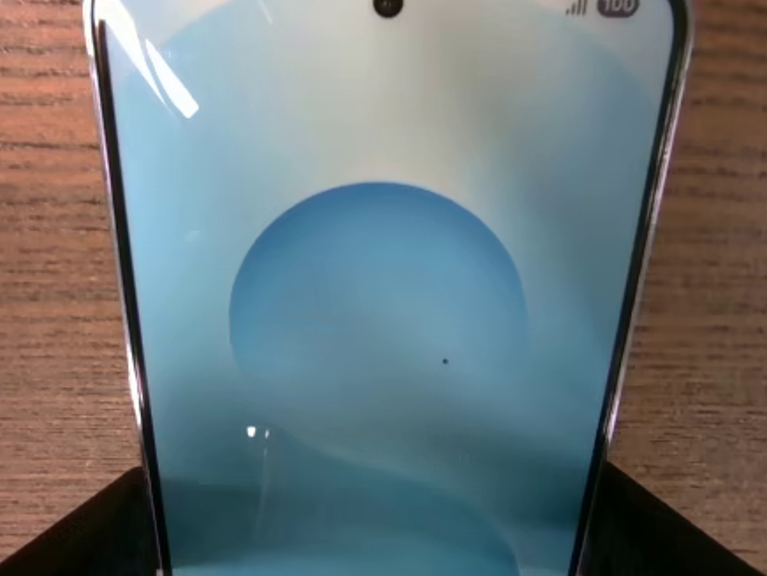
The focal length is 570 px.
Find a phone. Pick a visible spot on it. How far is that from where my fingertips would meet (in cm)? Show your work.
Where the fingertips would meet: at (363, 497), depth: about 9.5 cm
Phone: at (389, 136), depth: about 7.3 cm
Forward = object depth - fingertip depth = 7.3 - 9.5 = -2.2 cm
Right of the fingertips: about 0.4 cm
Down from the fingertips: about -5.4 cm
Straight-line distance = sqrt(forward^2 + right^2 + down^2) = sqrt((-2.2)^2 + 0.4^2 + (-5.4)^2) = 5.8 cm
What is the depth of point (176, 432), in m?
0.08
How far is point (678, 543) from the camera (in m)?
0.07
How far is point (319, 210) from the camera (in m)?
0.07
